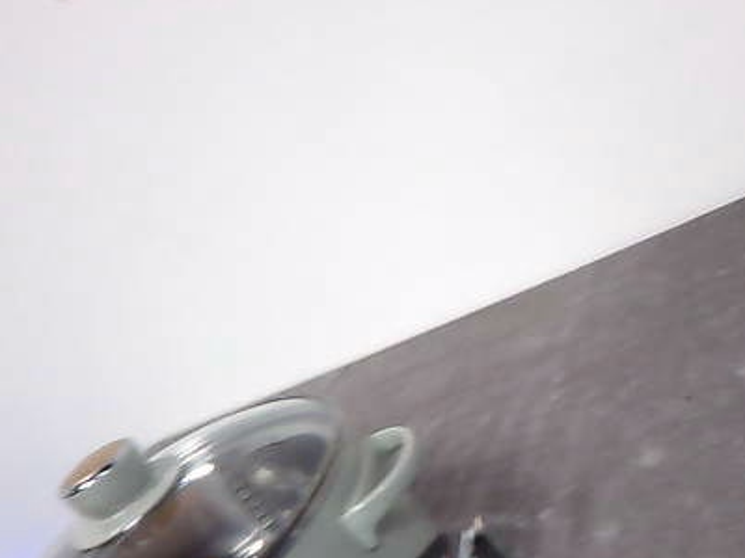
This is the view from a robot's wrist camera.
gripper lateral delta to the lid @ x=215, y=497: 15.3 cm to the left
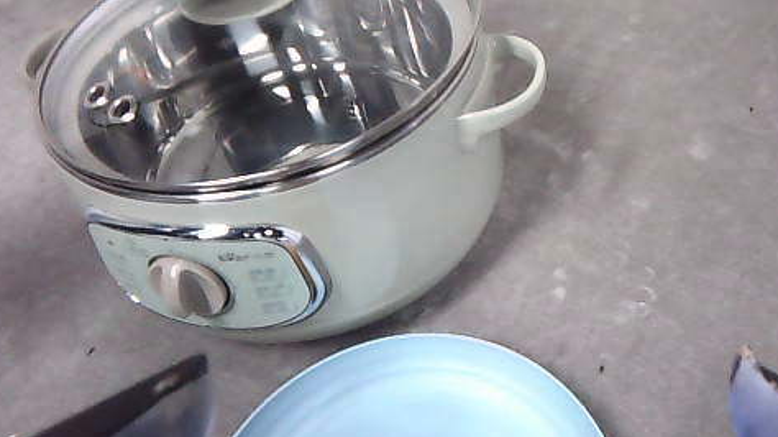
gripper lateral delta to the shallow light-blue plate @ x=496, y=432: 1.2 cm to the right
